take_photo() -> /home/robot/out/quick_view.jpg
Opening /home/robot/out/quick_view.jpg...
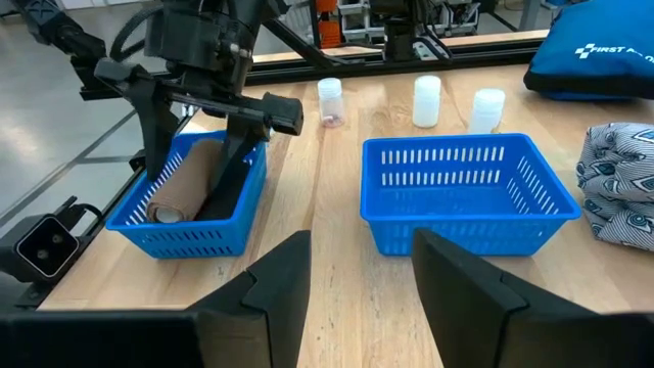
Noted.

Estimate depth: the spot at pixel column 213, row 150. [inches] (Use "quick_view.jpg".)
approximately 13.0in

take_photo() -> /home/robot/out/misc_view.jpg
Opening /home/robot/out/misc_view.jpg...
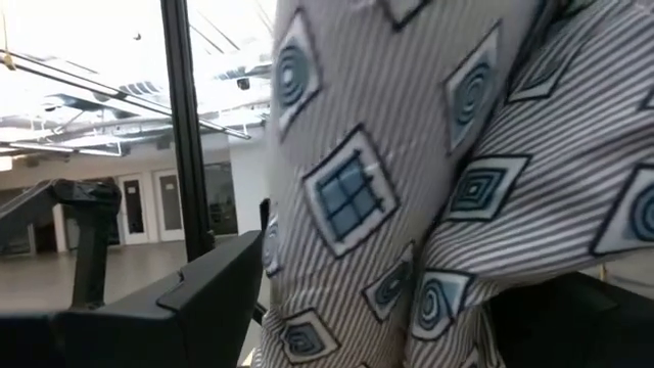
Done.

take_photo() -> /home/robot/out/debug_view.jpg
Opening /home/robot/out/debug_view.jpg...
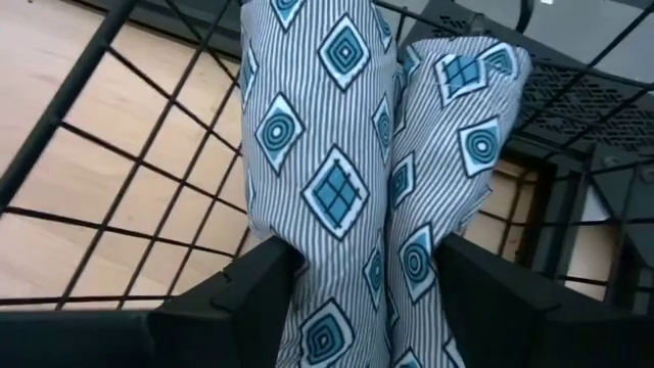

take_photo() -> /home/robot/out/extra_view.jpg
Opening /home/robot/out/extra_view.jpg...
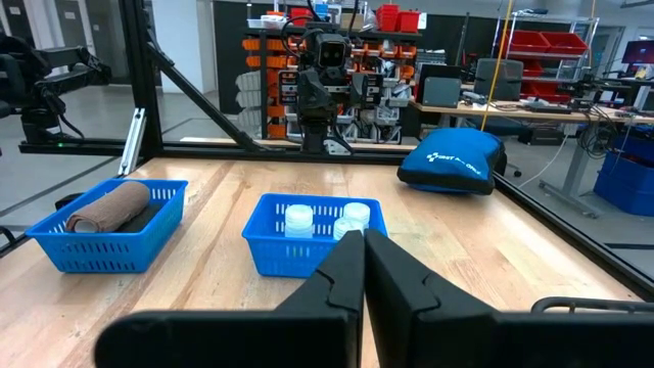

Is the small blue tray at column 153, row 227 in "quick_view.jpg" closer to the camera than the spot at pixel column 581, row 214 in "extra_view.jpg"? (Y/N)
Y

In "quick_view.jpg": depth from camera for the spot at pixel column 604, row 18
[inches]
approximately 17.7in

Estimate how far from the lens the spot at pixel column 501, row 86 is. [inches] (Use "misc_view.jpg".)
approximately 2.5in

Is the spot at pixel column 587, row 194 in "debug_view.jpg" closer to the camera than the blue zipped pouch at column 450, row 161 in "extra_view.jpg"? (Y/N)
Y

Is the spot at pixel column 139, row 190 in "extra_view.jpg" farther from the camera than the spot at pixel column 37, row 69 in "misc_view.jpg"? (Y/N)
N

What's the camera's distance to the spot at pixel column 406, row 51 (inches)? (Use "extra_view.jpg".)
approximately 85.6in

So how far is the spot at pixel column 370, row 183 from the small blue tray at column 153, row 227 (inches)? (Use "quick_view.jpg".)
approximately 7.3in

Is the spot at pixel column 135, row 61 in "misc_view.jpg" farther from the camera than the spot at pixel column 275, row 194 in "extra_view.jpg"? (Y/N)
Y

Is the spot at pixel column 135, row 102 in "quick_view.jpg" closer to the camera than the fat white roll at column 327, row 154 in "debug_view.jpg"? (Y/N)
N

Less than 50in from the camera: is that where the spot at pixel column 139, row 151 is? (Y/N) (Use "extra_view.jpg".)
Y

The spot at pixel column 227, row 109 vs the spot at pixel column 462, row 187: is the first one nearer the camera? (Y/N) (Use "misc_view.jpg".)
N

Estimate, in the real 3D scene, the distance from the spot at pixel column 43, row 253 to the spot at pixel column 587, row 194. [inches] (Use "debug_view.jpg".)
approximately 13.7in

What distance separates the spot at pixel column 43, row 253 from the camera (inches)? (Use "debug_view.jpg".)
approximately 8.8in

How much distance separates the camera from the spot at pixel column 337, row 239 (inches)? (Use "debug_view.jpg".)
approximately 3.6in

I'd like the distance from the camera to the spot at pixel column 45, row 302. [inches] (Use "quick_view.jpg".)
approximately 11.3in

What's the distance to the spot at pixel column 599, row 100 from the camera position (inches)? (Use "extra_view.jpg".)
approximately 104.5in

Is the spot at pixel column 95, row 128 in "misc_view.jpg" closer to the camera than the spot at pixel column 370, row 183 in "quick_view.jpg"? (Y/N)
N

